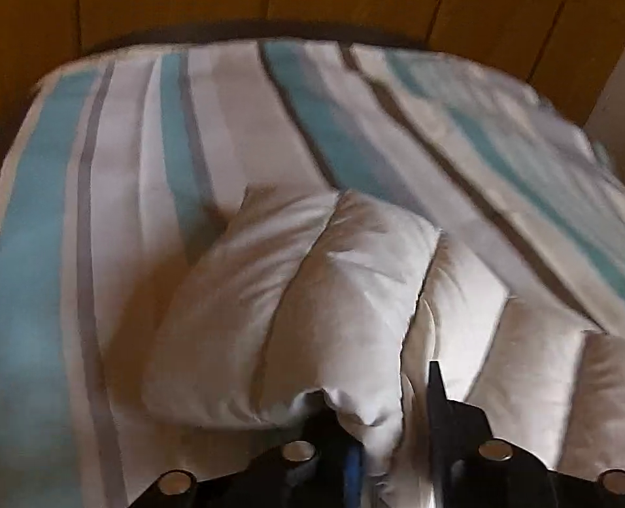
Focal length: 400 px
**I need the actual distance from pixel column 527, row 212 to pixel column 118, row 20, not the on-screen one. No need to be exact.**
~78cm

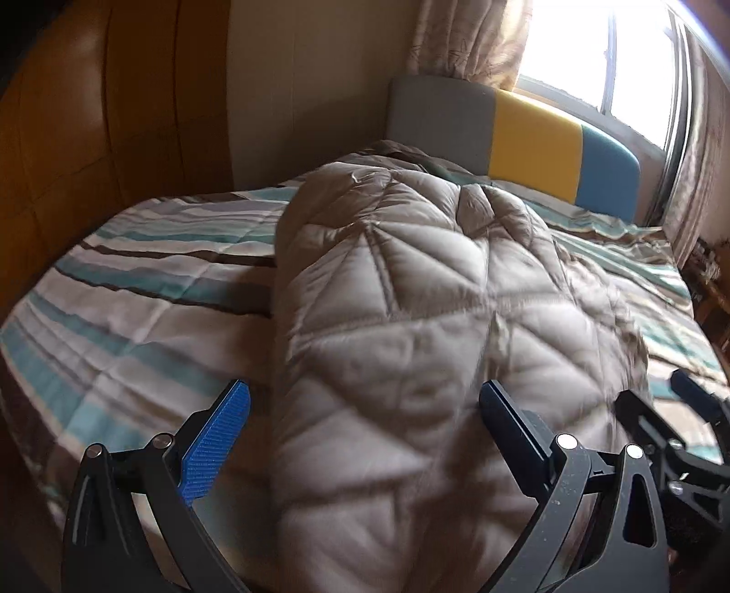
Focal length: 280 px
**I need the actual distance from pixel column 205, row 312 to pixel column 285, row 377, not the on-screen one. No need to be exact.**
~19cm

